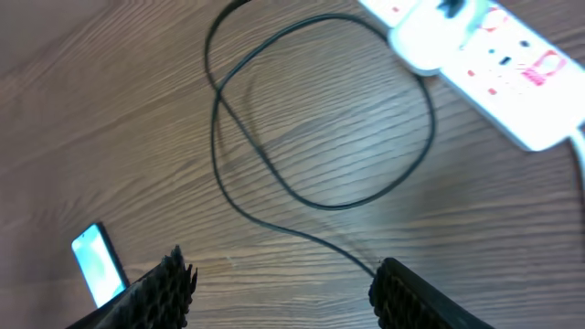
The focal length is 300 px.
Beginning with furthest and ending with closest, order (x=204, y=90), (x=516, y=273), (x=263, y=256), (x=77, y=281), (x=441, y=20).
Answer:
1. (x=77, y=281)
2. (x=204, y=90)
3. (x=263, y=256)
4. (x=516, y=273)
5. (x=441, y=20)

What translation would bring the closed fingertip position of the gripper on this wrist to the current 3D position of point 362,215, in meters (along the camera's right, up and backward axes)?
(0.075, -0.019, -0.211)

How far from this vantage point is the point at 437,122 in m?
0.28

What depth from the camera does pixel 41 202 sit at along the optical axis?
1.650 ft

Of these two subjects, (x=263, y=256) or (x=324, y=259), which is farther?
(x=263, y=256)

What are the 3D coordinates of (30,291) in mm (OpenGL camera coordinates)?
(-459, -228, -521)

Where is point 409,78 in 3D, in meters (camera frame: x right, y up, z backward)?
(0.115, 0.082, -0.286)

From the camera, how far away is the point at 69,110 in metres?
0.47

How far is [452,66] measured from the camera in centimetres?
24.9

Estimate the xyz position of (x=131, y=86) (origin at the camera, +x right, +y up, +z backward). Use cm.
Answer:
(-22.5, 10.9, -41.9)

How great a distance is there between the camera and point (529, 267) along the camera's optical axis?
0.26 metres

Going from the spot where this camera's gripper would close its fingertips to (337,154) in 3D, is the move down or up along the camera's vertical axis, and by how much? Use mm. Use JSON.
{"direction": "up", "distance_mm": 43}

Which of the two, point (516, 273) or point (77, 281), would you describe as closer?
point (516, 273)

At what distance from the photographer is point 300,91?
327 mm

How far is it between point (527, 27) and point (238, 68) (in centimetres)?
27.8

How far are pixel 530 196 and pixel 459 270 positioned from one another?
0.295 feet

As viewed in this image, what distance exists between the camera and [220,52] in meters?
0.36

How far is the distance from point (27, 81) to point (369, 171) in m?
0.59

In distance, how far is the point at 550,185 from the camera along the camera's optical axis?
0.814 ft

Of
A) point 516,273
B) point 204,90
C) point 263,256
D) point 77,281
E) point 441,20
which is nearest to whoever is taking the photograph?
point 441,20

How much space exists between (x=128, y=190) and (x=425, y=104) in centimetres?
40.1

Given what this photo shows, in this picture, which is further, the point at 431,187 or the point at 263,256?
the point at 263,256

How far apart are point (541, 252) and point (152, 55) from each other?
486 mm

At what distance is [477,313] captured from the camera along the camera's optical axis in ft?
0.89

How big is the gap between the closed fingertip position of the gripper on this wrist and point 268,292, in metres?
0.28

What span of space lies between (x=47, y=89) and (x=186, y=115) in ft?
0.97

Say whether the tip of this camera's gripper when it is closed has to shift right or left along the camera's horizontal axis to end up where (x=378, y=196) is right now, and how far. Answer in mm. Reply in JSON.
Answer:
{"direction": "right", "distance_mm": 90}
